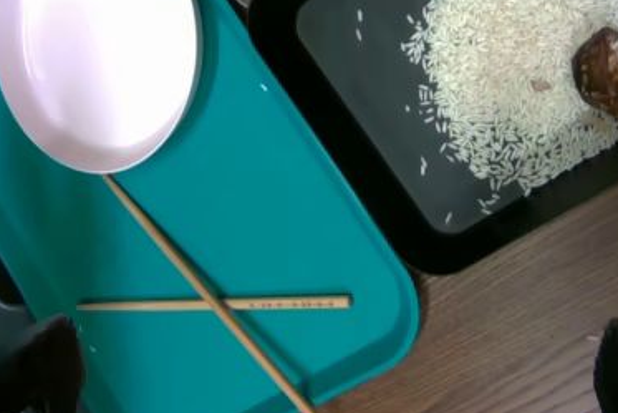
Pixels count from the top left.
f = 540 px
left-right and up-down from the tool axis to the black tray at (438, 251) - 6 cm to the right / 11 cm down
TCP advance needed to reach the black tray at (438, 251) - 19 cm
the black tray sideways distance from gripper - 6 cm to the right
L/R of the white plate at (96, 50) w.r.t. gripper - left
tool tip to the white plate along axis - 31 cm
